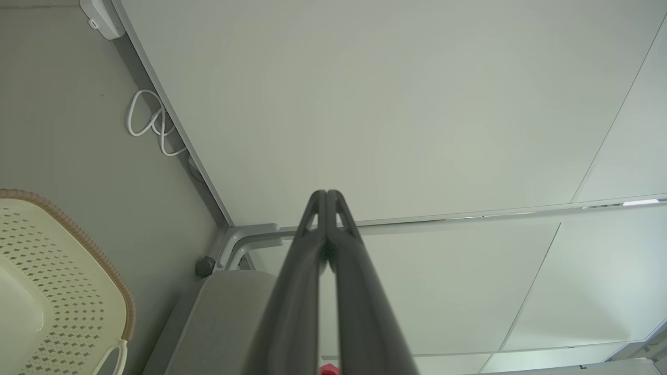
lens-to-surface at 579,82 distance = 58.9 cm
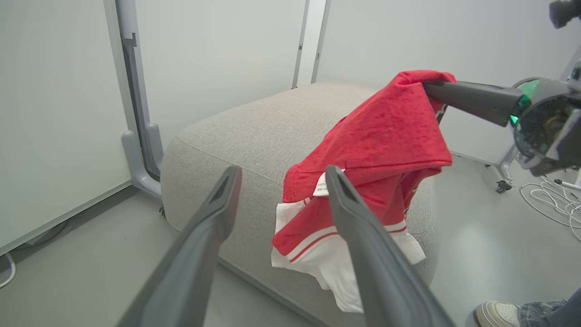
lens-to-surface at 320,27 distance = 128.2 cm
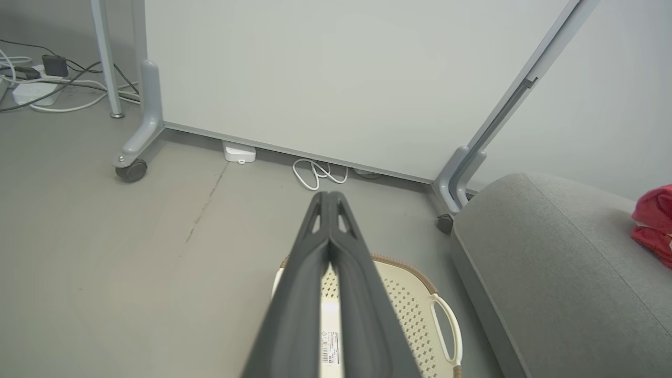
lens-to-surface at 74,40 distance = 104.3 cm
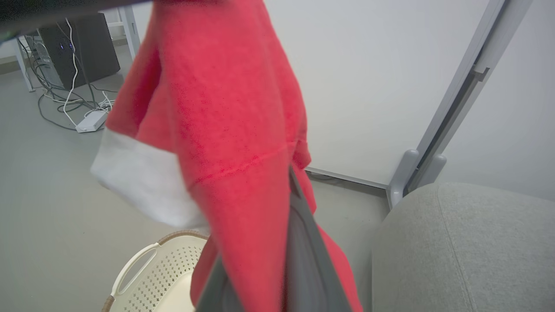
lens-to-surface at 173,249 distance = 46.8 cm
